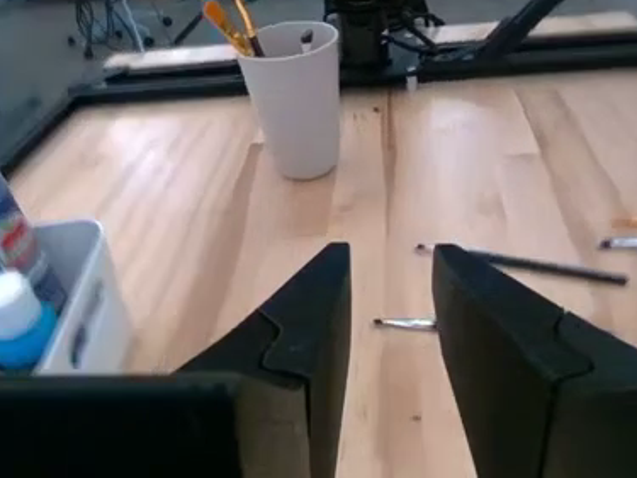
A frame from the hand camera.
**Question:** As the camera sees it, on which side, right or left, is the white cap at (x=2, y=300) free to be touched without a sideways swipe also catching the white cup?
A) right
B) left
**Answer:** B

**Question:** Sweeping a vertical line from the image's left edge toward its right, would it reach the white cup before the white cap at (x=2, y=300)?
A) no
B) yes
**Answer:** A

**Question:** When painting this scene from back to front, would the white cap at (x=2, y=300) be painted before the white cup?
A) no
B) yes
**Answer:** A

